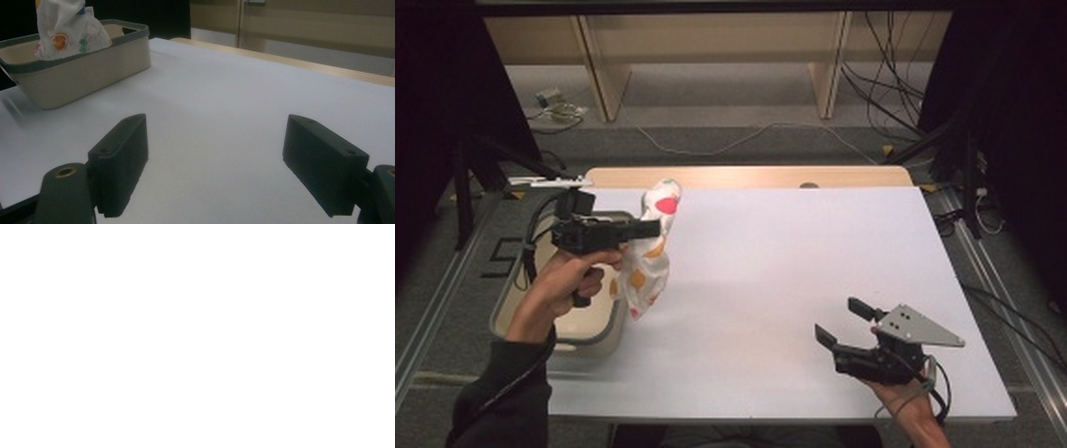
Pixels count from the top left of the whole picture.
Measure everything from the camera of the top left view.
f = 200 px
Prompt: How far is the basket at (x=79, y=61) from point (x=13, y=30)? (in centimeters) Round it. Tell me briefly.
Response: Around 37 cm, point to point.

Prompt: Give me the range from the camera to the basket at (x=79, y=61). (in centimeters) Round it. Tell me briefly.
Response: Maybe 35 cm.

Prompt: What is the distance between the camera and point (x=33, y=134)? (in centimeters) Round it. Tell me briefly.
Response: It's roughly 31 cm from the lens.

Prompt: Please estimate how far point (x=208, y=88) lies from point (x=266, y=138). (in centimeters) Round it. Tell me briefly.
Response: My estimate is 16 cm.

